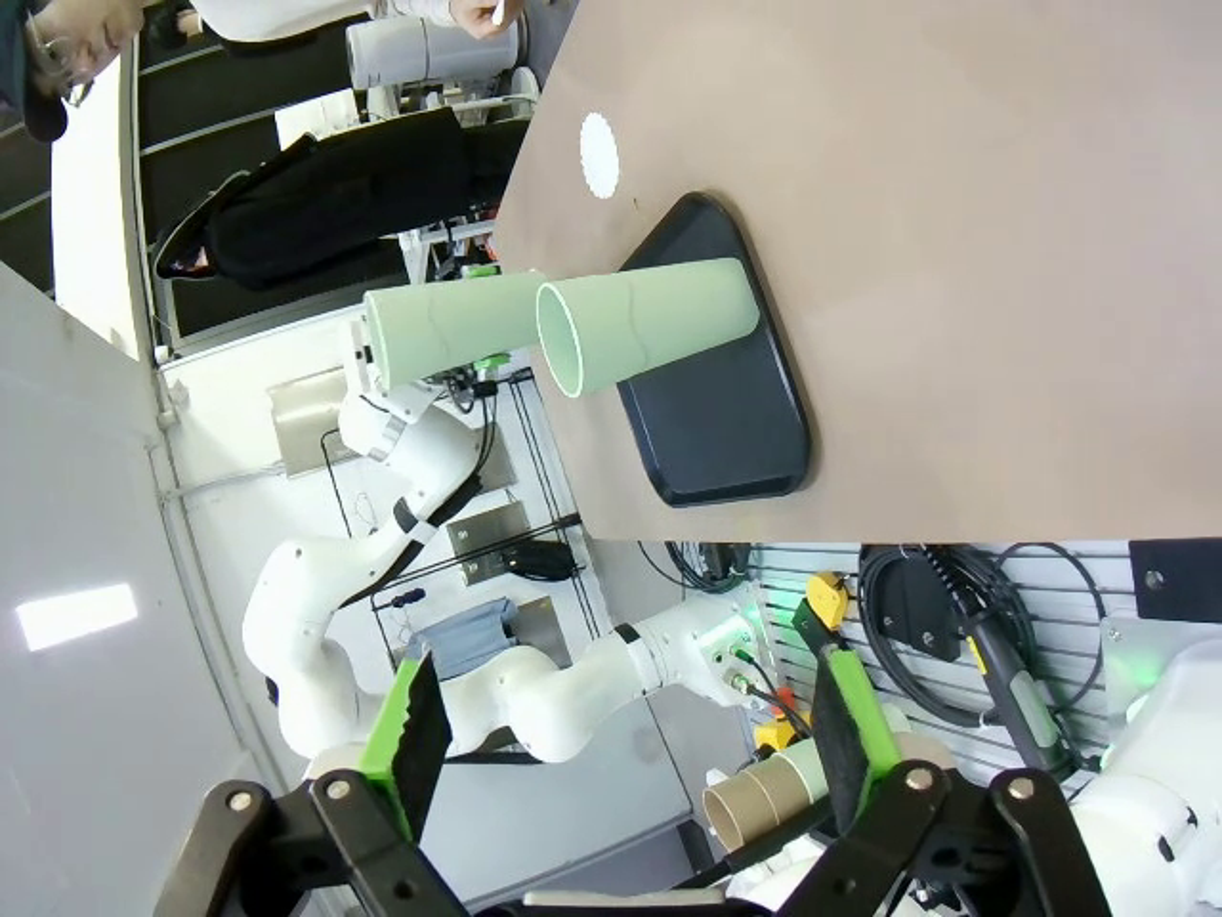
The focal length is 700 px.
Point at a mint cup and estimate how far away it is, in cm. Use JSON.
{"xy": [617, 325], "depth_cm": 47.4}
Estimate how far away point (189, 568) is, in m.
3.380
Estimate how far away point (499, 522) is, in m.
4.157
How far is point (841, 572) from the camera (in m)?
0.799
